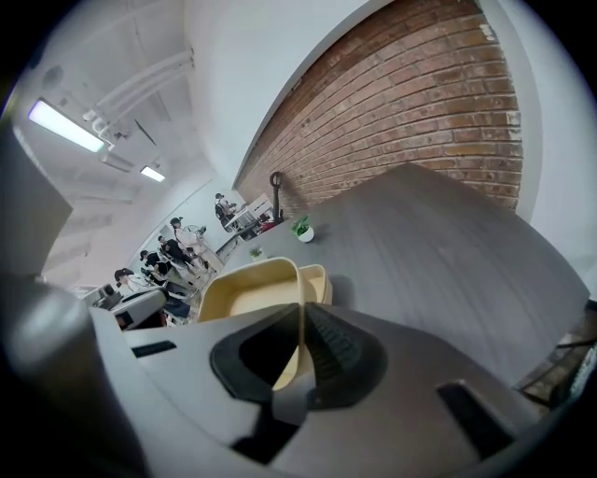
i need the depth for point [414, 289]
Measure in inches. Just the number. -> 7.8
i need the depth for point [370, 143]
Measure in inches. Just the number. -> 25.5
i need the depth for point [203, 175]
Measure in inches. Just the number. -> 154.2
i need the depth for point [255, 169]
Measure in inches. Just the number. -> 81.6
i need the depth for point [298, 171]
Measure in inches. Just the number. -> 52.0
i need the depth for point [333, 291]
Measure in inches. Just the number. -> 11.7
